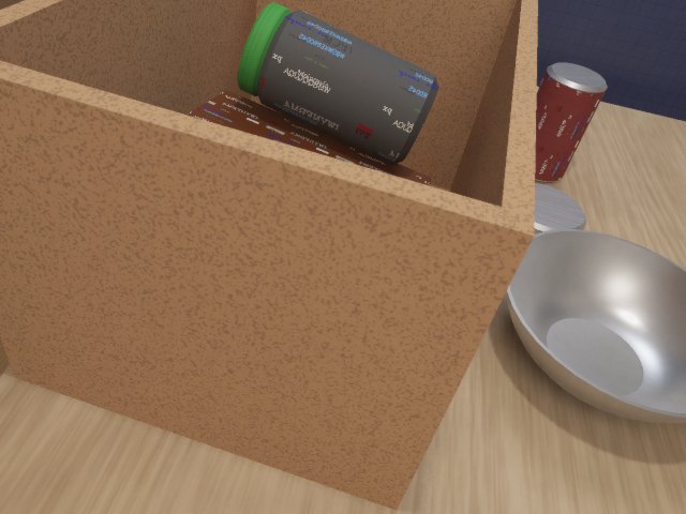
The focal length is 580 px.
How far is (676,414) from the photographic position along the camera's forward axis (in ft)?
1.206

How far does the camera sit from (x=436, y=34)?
20.93 inches

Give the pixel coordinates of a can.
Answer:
(563, 116)

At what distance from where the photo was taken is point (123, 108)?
0.227 meters

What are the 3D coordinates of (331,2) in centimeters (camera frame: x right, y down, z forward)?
(-1.1, -23.8, 53.9)

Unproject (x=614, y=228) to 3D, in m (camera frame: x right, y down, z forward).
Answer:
(0.297, -0.031, 0.630)

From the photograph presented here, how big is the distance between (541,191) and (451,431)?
0.301 metres

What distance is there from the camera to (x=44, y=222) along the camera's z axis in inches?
10.79

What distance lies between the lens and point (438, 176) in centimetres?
62.1

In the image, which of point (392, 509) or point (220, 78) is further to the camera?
point (220, 78)

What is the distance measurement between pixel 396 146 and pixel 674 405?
0.930 ft

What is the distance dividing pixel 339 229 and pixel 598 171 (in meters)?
0.596

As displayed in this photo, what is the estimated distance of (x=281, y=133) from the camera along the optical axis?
1.360 feet

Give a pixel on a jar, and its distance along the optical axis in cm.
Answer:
(336, 82), 38.6 cm

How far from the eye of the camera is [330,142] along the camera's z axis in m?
0.431

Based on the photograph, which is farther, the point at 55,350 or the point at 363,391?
the point at 55,350

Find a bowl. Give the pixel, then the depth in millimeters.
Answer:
(605, 321), 505 millimeters

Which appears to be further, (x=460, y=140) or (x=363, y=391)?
(x=460, y=140)

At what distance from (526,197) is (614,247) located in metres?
0.329

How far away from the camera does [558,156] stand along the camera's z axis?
651 mm
